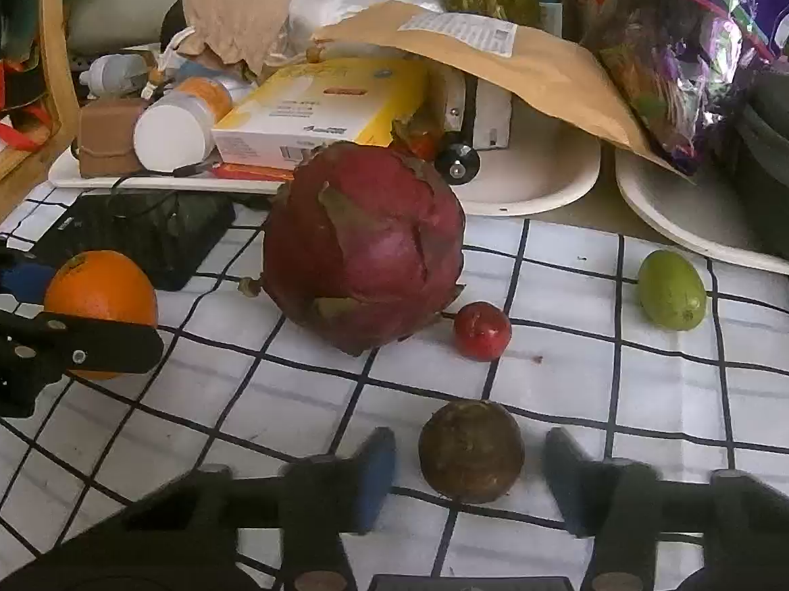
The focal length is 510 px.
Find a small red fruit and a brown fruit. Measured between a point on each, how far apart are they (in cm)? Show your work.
Small red fruit: at (482, 327), depth ≈ 18.5 cm
Brown fruit: at (471, 449), depth ≈ 14.7 cm
Offset in the image plane ≈ 3.6 cm
Depth offset = 18.5 − 14.7 = 3.8 cm
Total distance = √(offset in the image plane² + depth offset²) = √(3.6² + 3.8²) = 5.2 cm
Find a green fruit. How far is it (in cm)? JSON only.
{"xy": [670, 285], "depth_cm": 19.2}
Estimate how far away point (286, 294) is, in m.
0.168
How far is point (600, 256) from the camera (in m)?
0.229
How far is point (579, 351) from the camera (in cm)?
19.2
